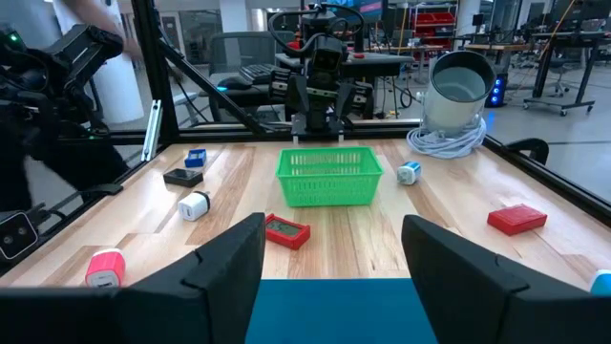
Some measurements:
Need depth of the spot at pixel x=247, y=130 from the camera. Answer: 765 millimetres
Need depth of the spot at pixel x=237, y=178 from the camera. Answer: 558 millimetres
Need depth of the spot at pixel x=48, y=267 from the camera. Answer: 353 millimetres
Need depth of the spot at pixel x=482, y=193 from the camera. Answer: 480 millimetres
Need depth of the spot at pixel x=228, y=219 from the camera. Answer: 435 millimetres
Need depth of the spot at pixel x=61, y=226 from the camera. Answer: 427 millimetres
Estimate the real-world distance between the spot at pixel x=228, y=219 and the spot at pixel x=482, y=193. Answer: 387 millimetres
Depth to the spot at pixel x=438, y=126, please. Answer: 618 millimetres
